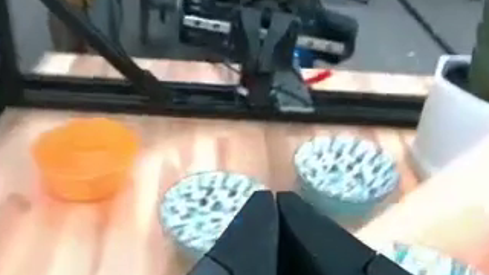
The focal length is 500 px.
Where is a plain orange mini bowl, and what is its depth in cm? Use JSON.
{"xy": [84, 152], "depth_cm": 60.6}
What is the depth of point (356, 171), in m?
0.604
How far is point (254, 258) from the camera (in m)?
0.075
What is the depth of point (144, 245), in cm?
52.0
